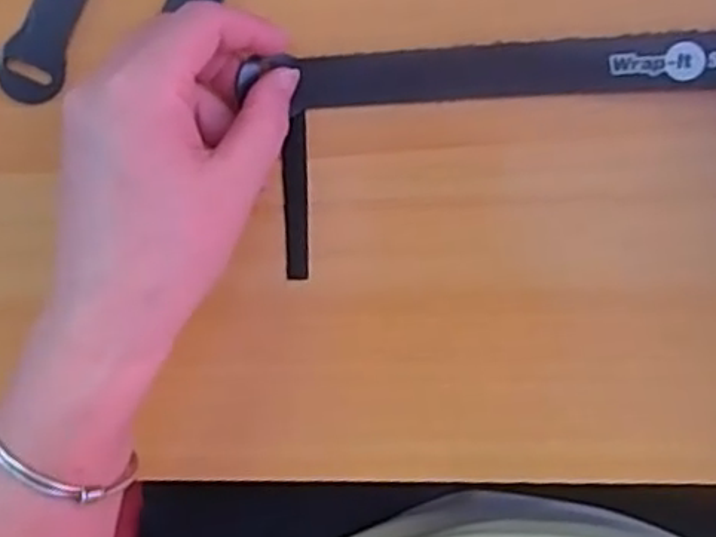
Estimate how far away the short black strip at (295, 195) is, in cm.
33.3
